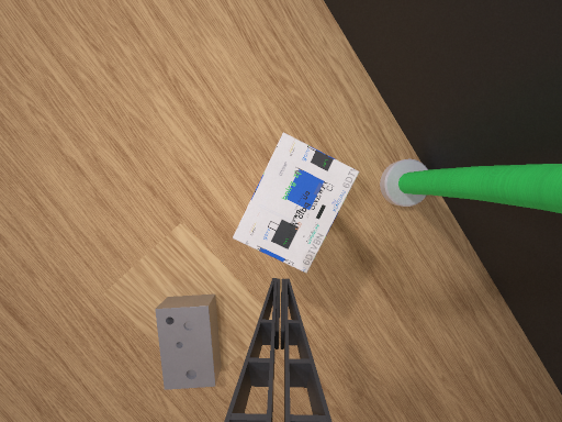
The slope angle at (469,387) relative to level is 0 degrees.
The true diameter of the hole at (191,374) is 20 mm.
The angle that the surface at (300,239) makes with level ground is 0 degrees.
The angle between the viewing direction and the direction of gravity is 6 degrees.
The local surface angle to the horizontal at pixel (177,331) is 0 degrees.
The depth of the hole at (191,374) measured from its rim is 7 mm.
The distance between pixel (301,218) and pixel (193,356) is 386 mm.
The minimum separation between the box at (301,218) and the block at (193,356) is 190 mm.
